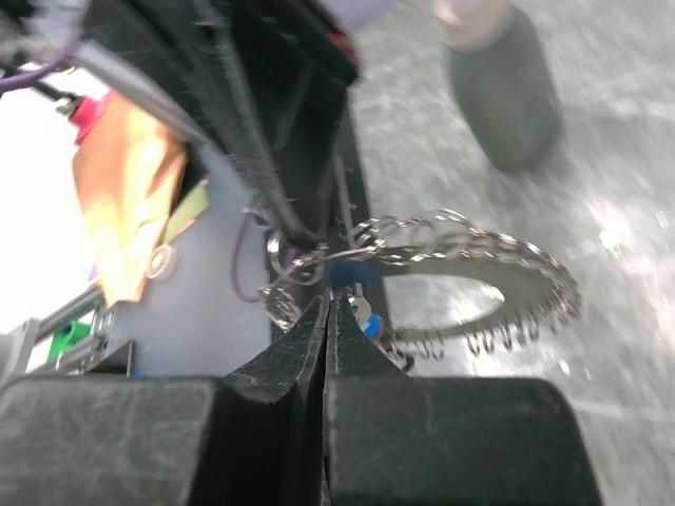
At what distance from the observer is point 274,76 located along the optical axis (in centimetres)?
16.6

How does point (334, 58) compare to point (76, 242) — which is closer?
point (334, 58)

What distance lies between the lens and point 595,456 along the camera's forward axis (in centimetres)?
27.4

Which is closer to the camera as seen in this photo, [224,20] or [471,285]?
[224,20]

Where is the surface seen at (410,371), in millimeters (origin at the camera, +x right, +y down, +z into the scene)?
(59, 108, 372)

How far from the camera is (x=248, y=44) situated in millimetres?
155

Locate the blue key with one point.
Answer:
(366, 316)

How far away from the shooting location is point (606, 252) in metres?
0.32

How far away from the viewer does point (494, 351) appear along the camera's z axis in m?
0.34

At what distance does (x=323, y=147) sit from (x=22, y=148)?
1523 millimetres

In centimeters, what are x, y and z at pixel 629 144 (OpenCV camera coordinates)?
(24.0, -8.9, 34.6)

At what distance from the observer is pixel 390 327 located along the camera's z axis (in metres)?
0.41

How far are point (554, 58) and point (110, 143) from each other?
0.83 metres

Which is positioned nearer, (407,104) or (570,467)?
(570,467)

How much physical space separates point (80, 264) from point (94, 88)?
0.69 m

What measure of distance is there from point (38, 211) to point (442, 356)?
138.5 centimetres

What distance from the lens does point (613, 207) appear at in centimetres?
33.3

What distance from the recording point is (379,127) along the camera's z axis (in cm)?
54.3
